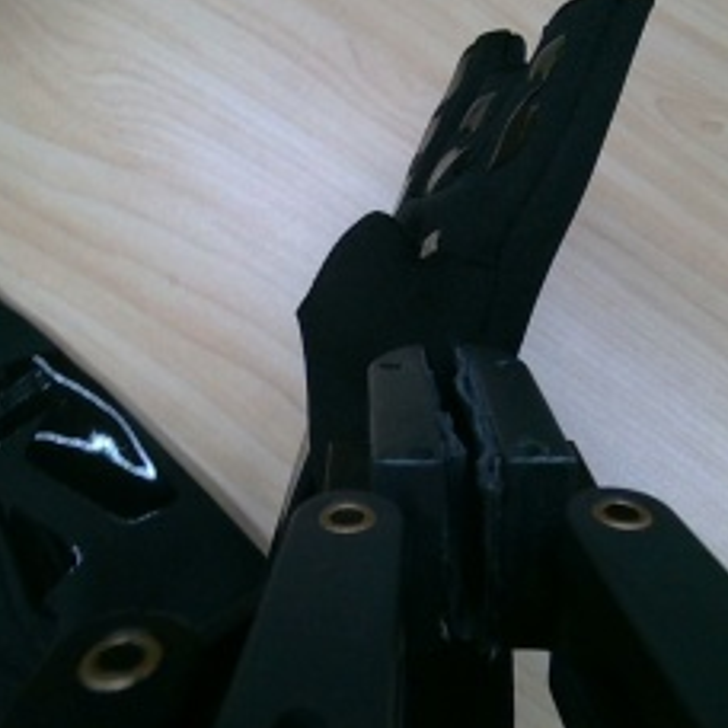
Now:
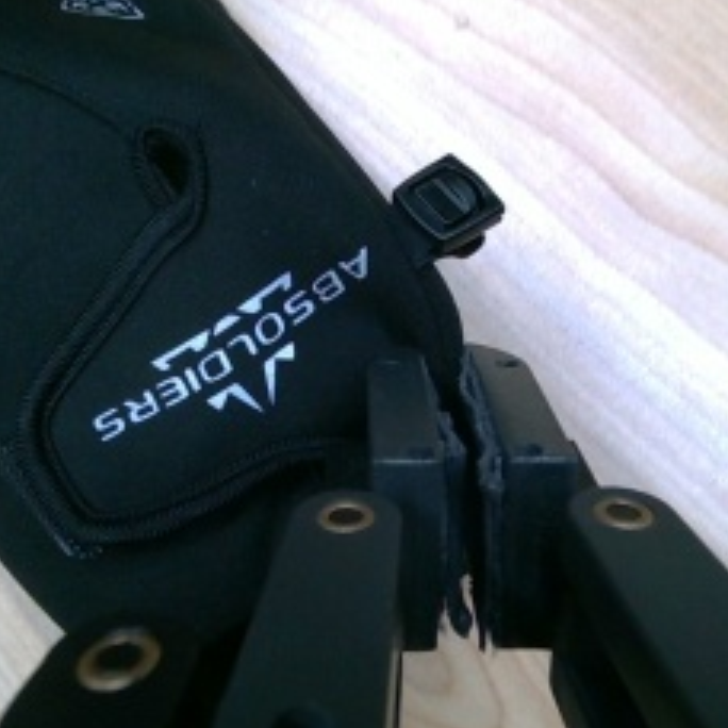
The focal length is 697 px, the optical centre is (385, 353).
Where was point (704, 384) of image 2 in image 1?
hidden
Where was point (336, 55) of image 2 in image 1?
[67, 317]
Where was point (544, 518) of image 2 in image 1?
on the gripper
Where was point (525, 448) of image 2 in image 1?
on the gripper
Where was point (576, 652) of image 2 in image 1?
on the gripper
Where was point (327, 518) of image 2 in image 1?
on the gripper
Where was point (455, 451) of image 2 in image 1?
on the gripper
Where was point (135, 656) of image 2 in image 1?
on the gripper
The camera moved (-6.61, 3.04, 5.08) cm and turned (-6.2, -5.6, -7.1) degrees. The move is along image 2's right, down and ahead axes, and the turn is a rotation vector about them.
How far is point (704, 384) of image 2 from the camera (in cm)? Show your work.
In image 1: hidden, so can't triangulate
Depth ≈ 16.3 cm
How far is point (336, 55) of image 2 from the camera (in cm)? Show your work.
In image 1: (67, 317)
Lens distortion: small
Corrected for the turn = (67, 317) rotated by (6.2, 5.6, 7.1) degrees = (153, 209)
Parallax in x = 153 − 336 = -183 px
Pixels from centre = 153 − 385 = -232 px
Depth = (focal length × move right − pixels from centre × move ahead) ÷ parallax = (697 × (-6.61) − (-232) × 5.08) ÷ (-183) = (-4607.17 − (-1178.56)) ÷ (-183) = -3428.61 ÷ (-183) = 18.7 cm
